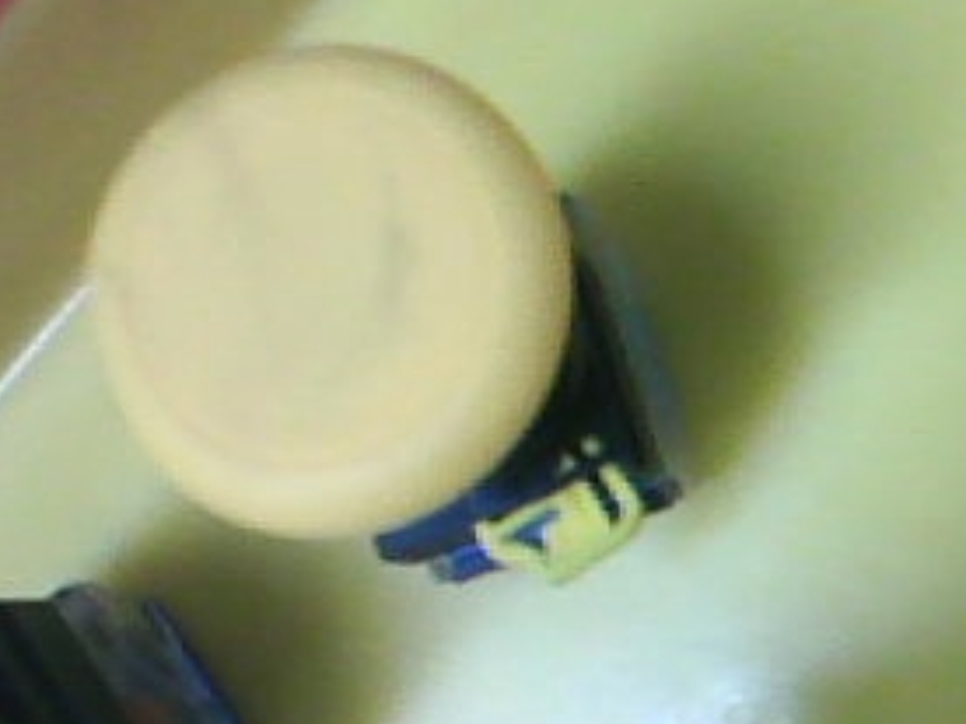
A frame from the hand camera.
Confirm or deny: the yellow button at x=330, y=243 is wider than 3 in. Answer yes or no.
no

